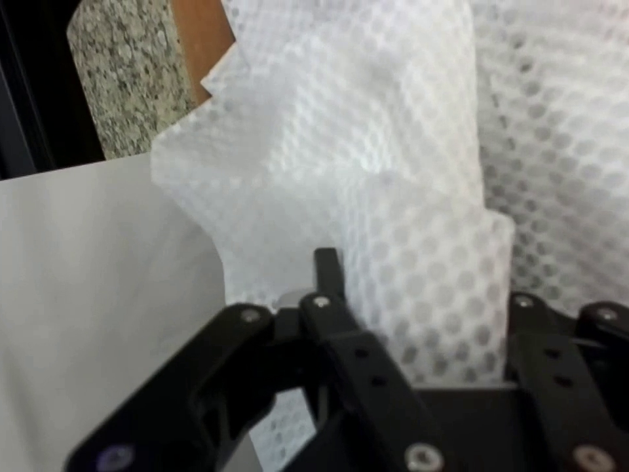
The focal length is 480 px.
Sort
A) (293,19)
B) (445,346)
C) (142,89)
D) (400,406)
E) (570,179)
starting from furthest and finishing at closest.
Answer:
(142,89), (293,19), (570,179), (445,346), (400,406)

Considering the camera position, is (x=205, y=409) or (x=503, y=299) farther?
(x=503, y=299)

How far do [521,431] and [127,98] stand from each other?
0.383 metres

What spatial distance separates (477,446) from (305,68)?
0.127 metres

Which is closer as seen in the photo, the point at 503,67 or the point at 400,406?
the point at 400,406

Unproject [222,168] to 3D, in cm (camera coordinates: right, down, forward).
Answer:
(-3.5, -2.6, 18.3)

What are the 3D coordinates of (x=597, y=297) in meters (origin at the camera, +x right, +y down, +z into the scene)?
(0.084, 0.018, 0.143)

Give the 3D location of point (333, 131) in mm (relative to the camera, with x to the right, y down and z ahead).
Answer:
(6, -35, 161)

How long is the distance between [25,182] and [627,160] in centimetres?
25.7

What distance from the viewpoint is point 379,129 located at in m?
0.149

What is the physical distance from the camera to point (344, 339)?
0.337ft

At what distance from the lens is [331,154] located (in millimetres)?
162

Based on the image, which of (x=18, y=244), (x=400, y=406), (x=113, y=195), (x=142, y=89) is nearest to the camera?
(x=400, y=406)

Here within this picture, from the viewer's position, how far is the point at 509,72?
143 millimetres

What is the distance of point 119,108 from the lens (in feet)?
1.325

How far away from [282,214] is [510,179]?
7.6 cm

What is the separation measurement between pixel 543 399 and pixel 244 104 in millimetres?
141

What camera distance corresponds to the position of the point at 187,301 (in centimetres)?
28.6

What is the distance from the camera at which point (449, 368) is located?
11.8 centimetres

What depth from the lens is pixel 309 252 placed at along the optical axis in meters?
0.171

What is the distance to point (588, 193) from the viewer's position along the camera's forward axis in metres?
0.137

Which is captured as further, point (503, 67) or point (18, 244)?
point (18, 244)
